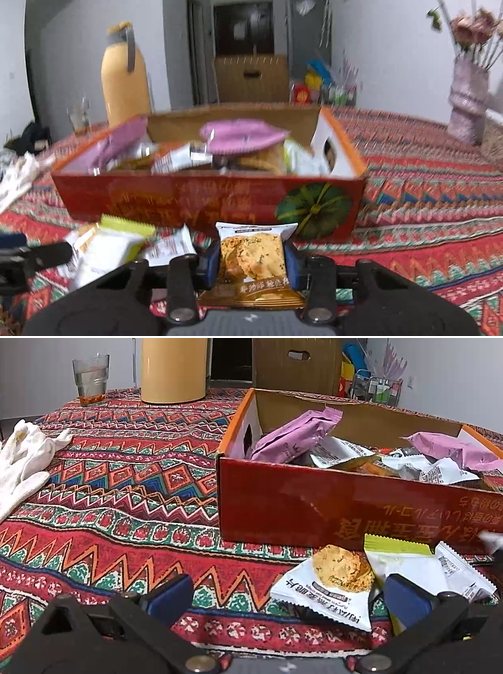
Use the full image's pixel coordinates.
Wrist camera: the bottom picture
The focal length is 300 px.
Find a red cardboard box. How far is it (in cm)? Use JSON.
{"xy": [294, 508], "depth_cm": 20.6}
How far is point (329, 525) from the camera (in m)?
0.215
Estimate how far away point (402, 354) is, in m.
1.914
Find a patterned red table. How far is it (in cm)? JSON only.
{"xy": [126, 491], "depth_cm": 25.6}
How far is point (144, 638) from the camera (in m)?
0.066
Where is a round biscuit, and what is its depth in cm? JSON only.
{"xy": [335, 584], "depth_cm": 17.9}
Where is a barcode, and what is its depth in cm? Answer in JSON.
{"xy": [452, 569], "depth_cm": 19.8}
